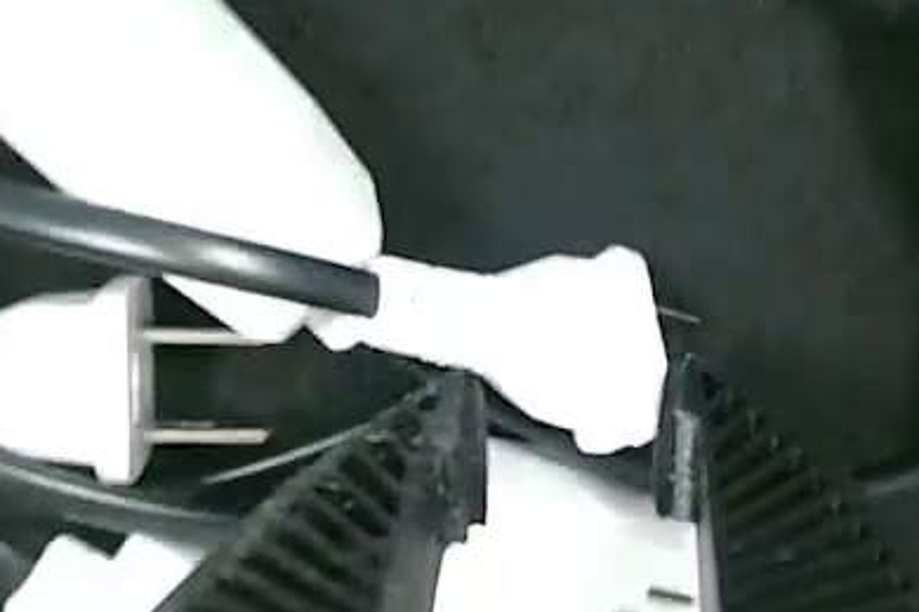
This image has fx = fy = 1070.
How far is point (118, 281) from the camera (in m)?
0.136
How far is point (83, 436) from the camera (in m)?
0.134
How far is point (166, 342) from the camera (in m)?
0.138
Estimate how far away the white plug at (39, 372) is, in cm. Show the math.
Real span: about 2.1 cm
Opposite edges: (26, 301), (56, 460)
Apparent span = sqrt((56 - 26)^2 + (460 - 301)^2) = 162 px
Distance = focal length * real span / apparent span = 1070 * 2.1 / 162 = 13.9 cm
